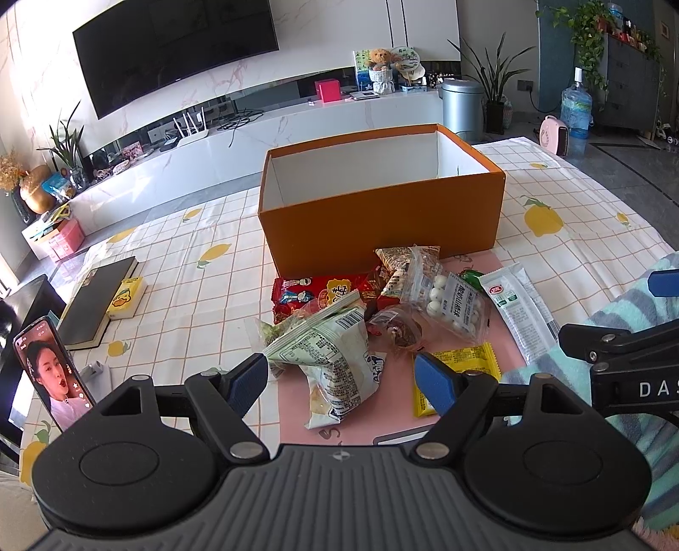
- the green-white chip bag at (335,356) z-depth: 24 centimetres
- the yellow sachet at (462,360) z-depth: 29 centimetres
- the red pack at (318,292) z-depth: 35 centimetres
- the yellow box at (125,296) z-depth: 41 centimetres
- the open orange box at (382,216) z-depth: 34 centimetres
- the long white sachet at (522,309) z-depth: 29 centimetres
